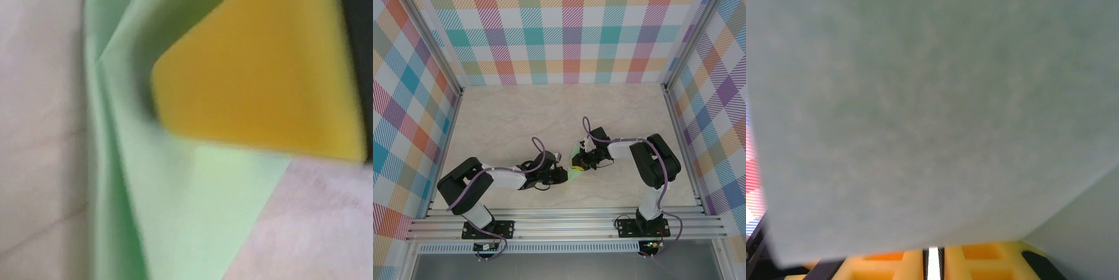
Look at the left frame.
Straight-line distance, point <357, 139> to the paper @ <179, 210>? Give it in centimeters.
It's about 5.1 centimetres.
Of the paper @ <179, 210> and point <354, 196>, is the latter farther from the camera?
yes
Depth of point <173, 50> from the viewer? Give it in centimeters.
9.6 centimetres, roughly.
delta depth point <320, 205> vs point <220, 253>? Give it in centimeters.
Looks like 3.6 centimetres.
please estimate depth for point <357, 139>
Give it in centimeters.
Maybe 7.7 centimetres.
